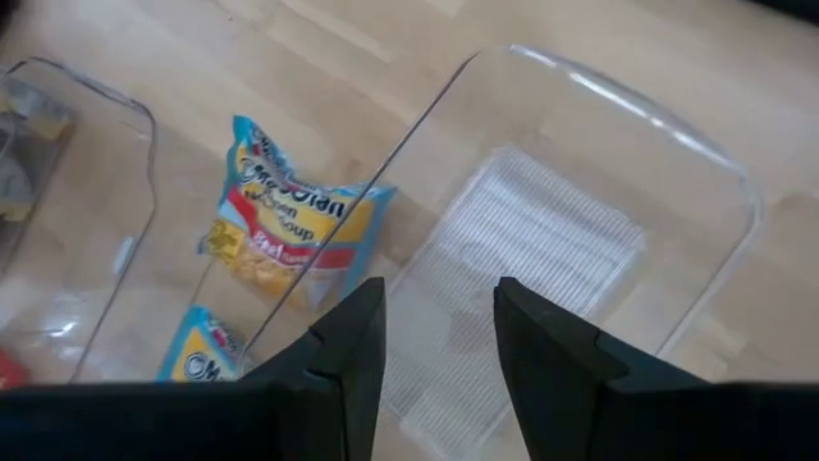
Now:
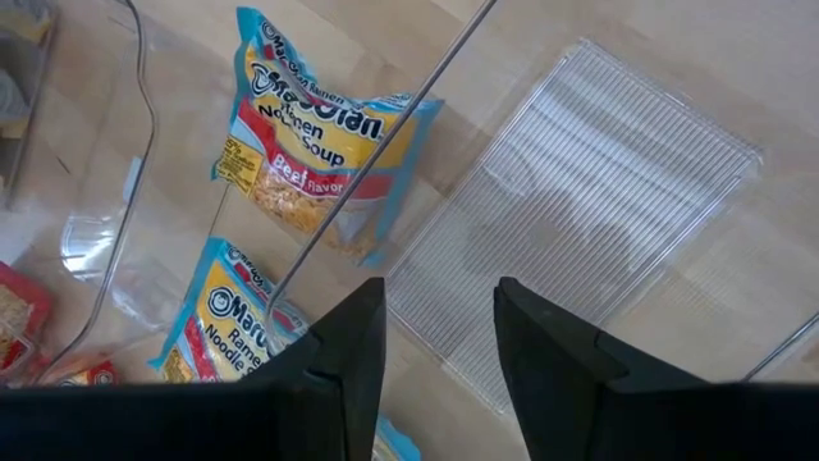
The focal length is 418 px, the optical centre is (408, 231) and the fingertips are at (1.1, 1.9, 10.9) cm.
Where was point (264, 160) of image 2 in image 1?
[246, 236]
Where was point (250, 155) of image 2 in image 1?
[234, 232]
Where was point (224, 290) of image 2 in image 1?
[200, 354]
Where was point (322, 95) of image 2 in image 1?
[298, 183]
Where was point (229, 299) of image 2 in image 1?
[204, 363]
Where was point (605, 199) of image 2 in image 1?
[534, 266]
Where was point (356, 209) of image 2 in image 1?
[321, 277]
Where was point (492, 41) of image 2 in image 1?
[434, 140]
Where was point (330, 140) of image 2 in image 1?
[303, 219]
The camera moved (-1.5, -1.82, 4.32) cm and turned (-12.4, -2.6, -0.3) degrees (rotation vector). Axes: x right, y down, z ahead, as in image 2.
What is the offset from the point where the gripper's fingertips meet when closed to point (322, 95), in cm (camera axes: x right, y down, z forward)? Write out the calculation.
Match in image 1: (298, 183)
Lens distortion: small
Without the rotation = (298, 183) rotated by (12.4, 2.6, 0.3) degrees = (314, 88)
Disparity in x = 314 − 322 = -8 px, too small to triangulate
Depth by eye ≈ 23.8 cm
Right of the camera = (x − centre x) × depth ÷ focal length = (322 − 408) × 23.8 ÷ 418 = -4.9 cm
Down from the camera = (y − centre y) × depth ÷ focal length = (95 − 231) × 23.8 ÷ 418 = -7.7 cm
From the fingertips = (right, down, depth) − fingertips = (-4.9, -7.7, 23.8) − (1.1, 1.9, 10.9) = (-6.0, -9.6, 12.9) cm
Would the fingertips close on that exact spot? no
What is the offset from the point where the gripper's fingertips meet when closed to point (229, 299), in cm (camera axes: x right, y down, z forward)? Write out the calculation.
Match in image 1: (204, 363)
Lens distortion: small
Without the rotation = (204, 363) rotated by (12.4, 2.6, 0.3) degrees = (235, 266)
Disparity in y = 266 − 299 = -33 px
Pixels from centre = 266 − 231 = 35 px
Depth = (focal length × move down − pixels from centre × move ahead) ÷ disparity = (418 × (-1.82) − 35 × 4.32) ÷ (-33) = (-760.76 − 151.2) ÷ (-33) = -911.96 ÷ (-33) = 27.6 cm
Right of the camera = (x − centre x) × depth ÷ focal length = (229 − 408) × 27.6 ÷ 418 = -11.8 cm
Down from the camera = (y − centre y) × depth ÷ focal length = (299 − 231) × 27.6 ÷ 418 = 4.5 cm
From the fingertips = (right, down, depth) − fingertips = (-11.8, 4.5, 27.6) − (1.1, 1.9, 10.9) = (-12.9, 2.6, 16.7) cm
Would the fingertips close on that exact spot? no
